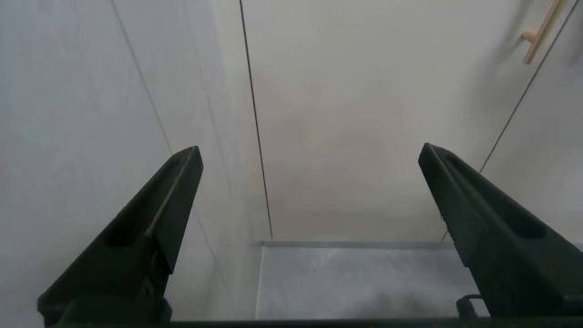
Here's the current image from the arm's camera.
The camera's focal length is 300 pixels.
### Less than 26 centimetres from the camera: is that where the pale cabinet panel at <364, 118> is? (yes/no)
no

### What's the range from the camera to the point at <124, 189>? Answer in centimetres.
In camera coordinates, the point at <124, 189> has a depth of 17.9 centimetres.

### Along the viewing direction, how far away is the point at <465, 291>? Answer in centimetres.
From where the picture was taken, the point at <465, 291> is about 72.7 centimetres away.

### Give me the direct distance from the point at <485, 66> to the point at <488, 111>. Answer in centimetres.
The distance separating the point at <485, 66> and the point at <488, 111> is roughly 8.5 centimetres.

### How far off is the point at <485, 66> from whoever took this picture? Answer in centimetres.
The distance from the camera to the point at <485, 66> is 41.4 centimetres.

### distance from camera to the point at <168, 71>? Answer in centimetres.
The depth of the point at <168, 71> is 24.4 centimetres.

